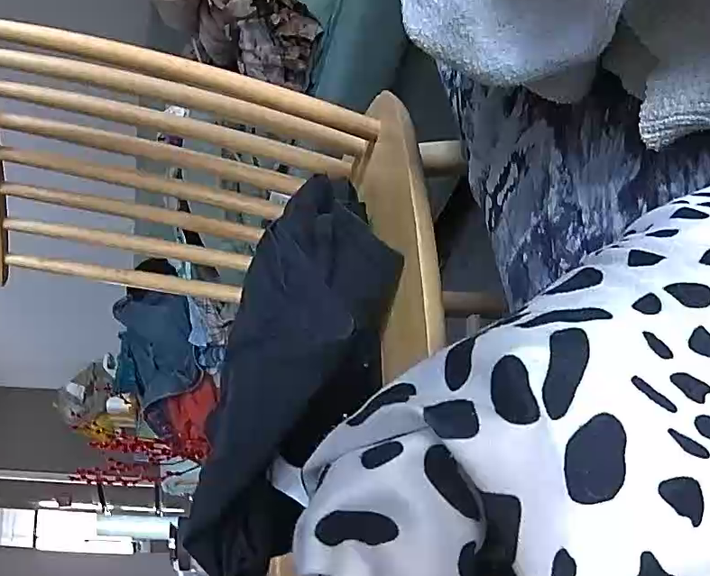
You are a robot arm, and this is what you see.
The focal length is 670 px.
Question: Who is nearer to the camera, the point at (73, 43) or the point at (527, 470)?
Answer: The point at (527, 470)

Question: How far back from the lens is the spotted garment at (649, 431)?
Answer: 9.3 centimetres

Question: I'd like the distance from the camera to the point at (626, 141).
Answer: 30.0 centimetres

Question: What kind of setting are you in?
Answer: A cluttered room indoors

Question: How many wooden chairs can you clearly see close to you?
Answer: There is one wooden chair.

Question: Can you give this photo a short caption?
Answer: Clothes draped around a wooden chair

